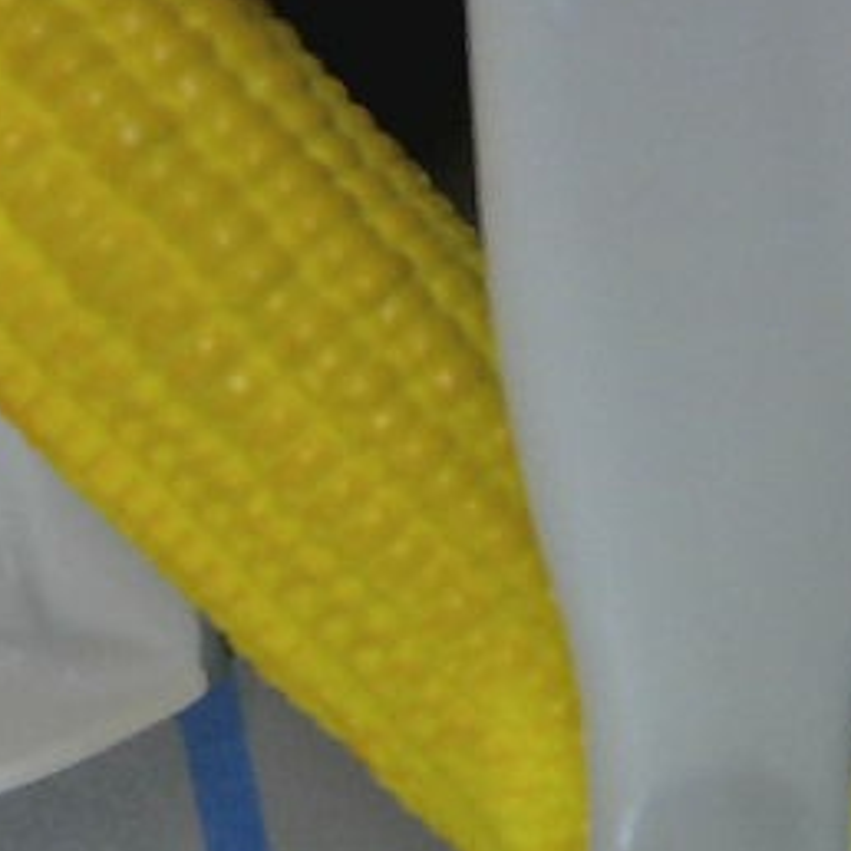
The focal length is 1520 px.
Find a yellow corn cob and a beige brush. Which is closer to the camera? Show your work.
Yellow corn cob: at (117, 315), depth: about 14.2 cm
Beige brush: at (727, 183), depth: about 11.8 cm
Depths: 11.8 < 14.2
Answer: beige brush
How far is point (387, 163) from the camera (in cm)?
15.0
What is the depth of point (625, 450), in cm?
12.4
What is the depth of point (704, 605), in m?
0.126
